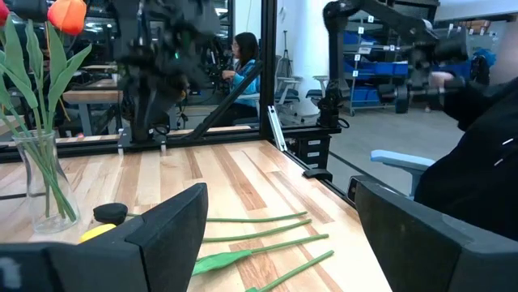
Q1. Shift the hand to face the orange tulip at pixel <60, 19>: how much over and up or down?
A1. 24.9 centimetres to the left, 9.5 centimetres up

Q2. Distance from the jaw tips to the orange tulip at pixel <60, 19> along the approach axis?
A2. 24.3 centimetres

